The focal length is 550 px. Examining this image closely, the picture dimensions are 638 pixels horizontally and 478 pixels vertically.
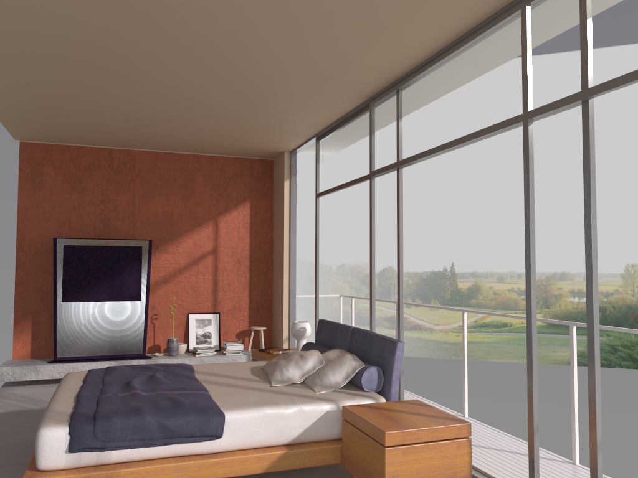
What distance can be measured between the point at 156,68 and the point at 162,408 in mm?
2833

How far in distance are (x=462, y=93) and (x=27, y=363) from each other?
69.3 feet

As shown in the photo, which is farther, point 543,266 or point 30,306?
point 543,266

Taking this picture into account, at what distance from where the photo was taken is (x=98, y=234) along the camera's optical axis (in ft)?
25.0

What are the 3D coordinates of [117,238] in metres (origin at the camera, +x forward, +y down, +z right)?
(7.69, 0.00, -2.81)

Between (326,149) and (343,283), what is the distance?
1770 cm

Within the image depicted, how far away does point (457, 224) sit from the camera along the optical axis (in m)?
23.7

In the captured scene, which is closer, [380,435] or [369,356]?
[380,435]

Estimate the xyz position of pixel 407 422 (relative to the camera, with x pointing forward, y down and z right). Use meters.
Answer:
(3.23, 1.08, 0.52)

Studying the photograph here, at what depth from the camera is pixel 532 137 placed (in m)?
3.35

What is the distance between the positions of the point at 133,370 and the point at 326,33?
315 centimetres

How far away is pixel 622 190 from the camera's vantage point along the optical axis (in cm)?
2160

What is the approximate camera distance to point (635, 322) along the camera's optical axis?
2121 cm

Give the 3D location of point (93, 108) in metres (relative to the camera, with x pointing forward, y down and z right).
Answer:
(5.87, -1.39, -2.39)

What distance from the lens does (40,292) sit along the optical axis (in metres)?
7.33

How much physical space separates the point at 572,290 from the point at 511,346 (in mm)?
3296

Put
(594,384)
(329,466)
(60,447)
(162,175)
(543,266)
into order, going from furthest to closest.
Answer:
(543,266) > (162,175) > (329,466) > (60,447) > (594,384)

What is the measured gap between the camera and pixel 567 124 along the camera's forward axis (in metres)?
22.4

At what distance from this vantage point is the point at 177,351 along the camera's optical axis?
7.52 metres

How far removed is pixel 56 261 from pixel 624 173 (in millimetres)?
21313

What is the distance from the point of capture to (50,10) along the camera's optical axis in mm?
3645

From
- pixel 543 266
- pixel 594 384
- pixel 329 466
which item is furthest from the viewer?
pixel 543 266

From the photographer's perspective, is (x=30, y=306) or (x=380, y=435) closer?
(x=380, y=435)
